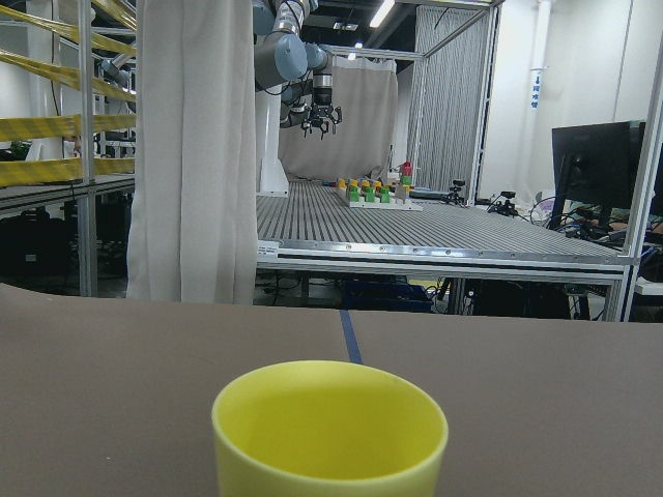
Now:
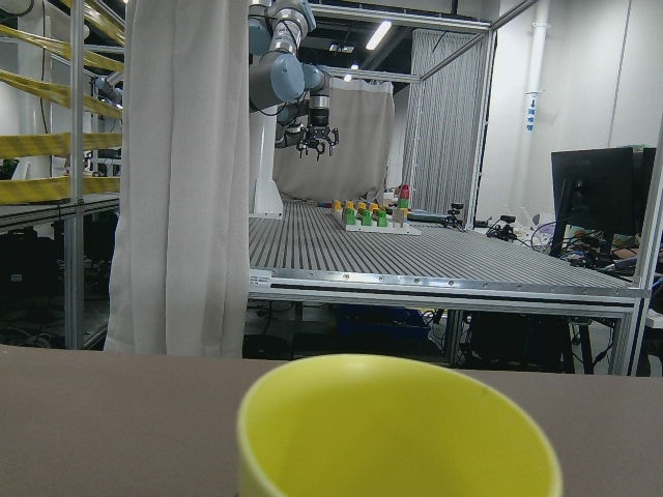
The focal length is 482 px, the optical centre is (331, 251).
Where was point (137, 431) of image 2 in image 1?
[170, 356]
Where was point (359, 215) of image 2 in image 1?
[363, 192]
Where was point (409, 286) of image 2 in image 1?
[409, 255]
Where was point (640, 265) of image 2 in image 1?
[630, 234]
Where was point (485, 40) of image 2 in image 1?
[486, 17]
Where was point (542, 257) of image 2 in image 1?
[539, 229]
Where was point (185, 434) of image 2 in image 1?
[210, 358]
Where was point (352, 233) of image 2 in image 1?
[356, 209]
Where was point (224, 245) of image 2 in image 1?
[233, 218]
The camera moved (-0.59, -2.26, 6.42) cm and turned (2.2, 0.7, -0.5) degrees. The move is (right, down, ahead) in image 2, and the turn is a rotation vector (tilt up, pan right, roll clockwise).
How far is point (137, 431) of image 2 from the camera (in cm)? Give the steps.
Same point in image 1: (170, 356)
Lens distortion: small
Corrected for the turn = (170, 356) rotated by (-2.2, -0.7, 0.5) degrees = (161, 375)
Parallax in y = 375 - 431 = -56 px
Pixels from centre = 375 - 251 = 124 px
Depth = (focal length × move down - pixels from centre × move ahead) / parallax = (482 × (-2.26) - 124 × 6.42) / (-56) = (-1089.32 - 796.08) / (-56) = -1885.4 / (-56) = 33.7 cm
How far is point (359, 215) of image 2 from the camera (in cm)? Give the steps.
Same point in image 1: (363, 192)
Lens distortion: small
Corrected for the turn = (363, 192) rotated by (-2.2, -0.7, 0.5) degrees = (357, 211)
Parallax in y = 211 - 215 = -4 px, too small to triangulate
Estimated depth ≈ 196.8 cm
